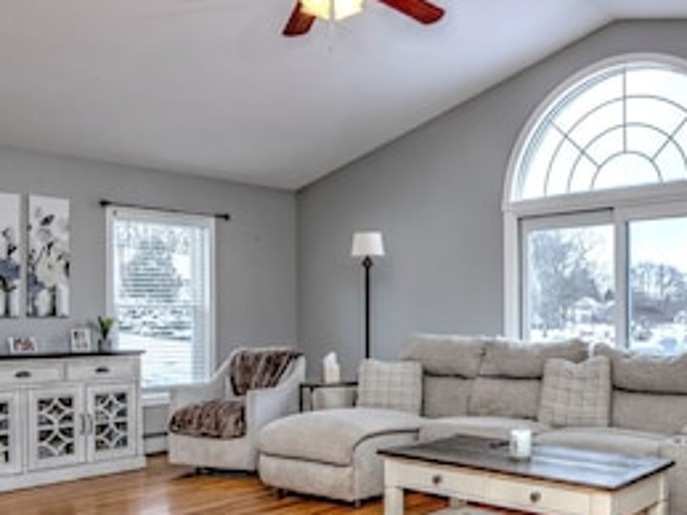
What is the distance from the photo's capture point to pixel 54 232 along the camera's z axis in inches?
237

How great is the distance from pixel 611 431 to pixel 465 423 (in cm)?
91

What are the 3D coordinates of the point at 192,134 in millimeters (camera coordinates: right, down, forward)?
(-1084, -889, 6071)

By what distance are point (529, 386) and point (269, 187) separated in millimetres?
3312

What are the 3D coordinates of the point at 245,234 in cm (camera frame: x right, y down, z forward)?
(-85, -18, 725)

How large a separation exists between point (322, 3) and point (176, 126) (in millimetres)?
2980

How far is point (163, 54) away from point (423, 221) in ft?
8.38

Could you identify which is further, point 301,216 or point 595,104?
point 301,216

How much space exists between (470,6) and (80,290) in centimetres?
347

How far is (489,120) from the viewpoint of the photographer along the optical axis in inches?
246

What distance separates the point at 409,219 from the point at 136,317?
7.68ft

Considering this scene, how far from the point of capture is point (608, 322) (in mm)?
5554

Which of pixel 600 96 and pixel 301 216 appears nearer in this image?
pixel 600 96

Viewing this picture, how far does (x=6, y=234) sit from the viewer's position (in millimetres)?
5805

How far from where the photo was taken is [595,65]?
564 cm

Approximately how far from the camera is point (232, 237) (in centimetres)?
715

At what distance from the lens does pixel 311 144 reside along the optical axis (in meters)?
6.67

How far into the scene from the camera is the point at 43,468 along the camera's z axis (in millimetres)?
5447

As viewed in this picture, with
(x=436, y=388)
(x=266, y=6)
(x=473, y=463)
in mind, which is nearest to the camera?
(x=473, y=463)

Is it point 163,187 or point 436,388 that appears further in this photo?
point 163,187

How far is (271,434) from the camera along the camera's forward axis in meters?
5.00

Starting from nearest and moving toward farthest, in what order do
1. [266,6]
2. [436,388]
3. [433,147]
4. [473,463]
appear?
[473,463] < [266,6] < [436,388] < [433,147]

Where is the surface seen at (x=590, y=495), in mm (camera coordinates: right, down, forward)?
(987, 948, 3059)
